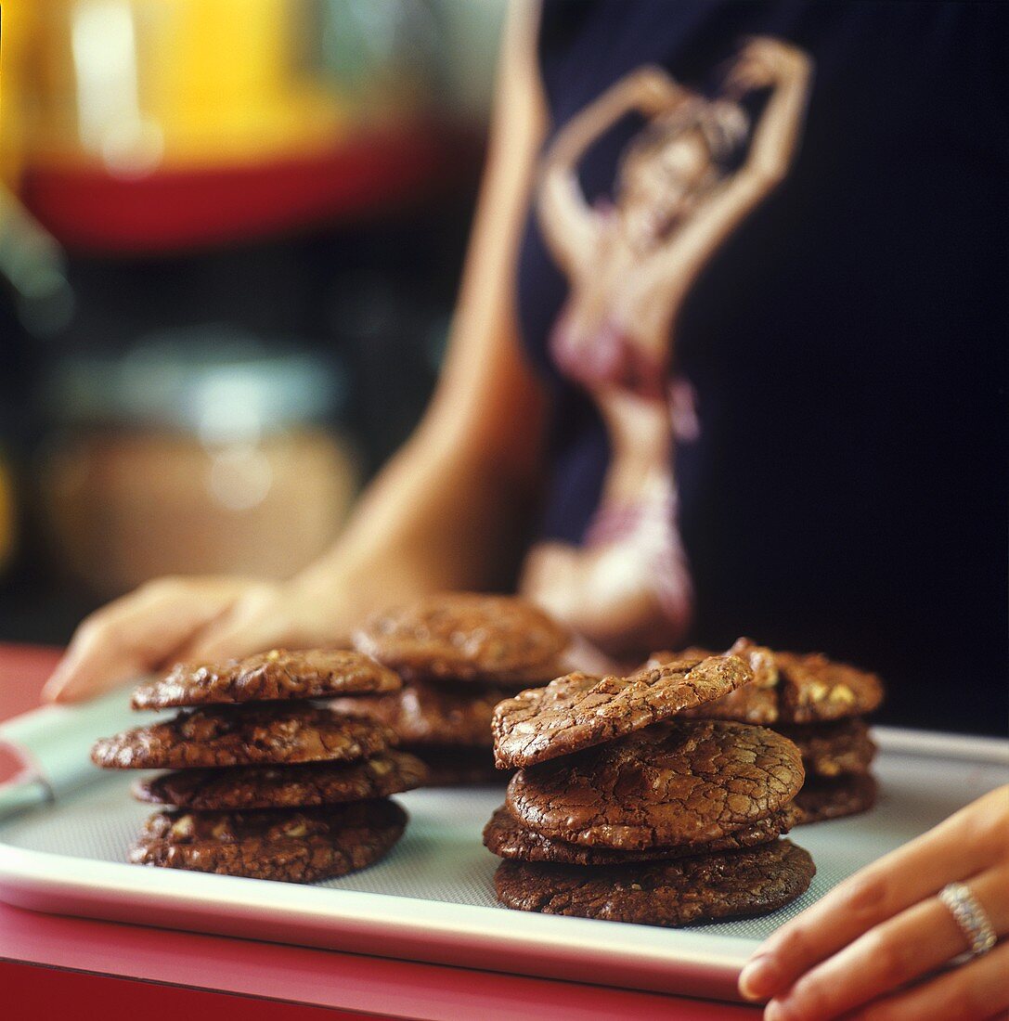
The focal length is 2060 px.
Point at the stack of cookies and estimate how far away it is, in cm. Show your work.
Location: (265, 768)
Edge pixels: (91, 756), (425, 772)
Size in pixels = √((425 − 91)² + (772 − 756)²) = 334 px
Real size ≈ 9.3 cm
Depth = focal length × real size ÷ size in pixels = 2060 × 9.3 ÷ 334 = 57.4 cm
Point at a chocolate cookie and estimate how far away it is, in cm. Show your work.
Location: (663, 886)
Edge pixels: (498, 896), (810, 880)
Size in pixels = √((810 − 498)² + (896 − 880)²) = 312 px
Real size ≈ 8.2 cm
Depth = focal length × real size ÷ size in pixels = 2060 × 8.2 ÷ 312 = 54.1 cm
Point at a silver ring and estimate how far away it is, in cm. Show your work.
Location: (969, 917)
Edge pixels: (949, 884), (988, 950)
Size in pixels = √((988 − 949)² + (950 − 884)²) = 77 px
Real size ≈ 1.9 cm
Depth = focal length × real size ÷ size in pixels = 2060 × 1.9 ÷ 77 = 50.8 cm
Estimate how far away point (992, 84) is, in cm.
73.0
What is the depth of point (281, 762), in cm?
57.3
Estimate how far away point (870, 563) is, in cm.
82.2
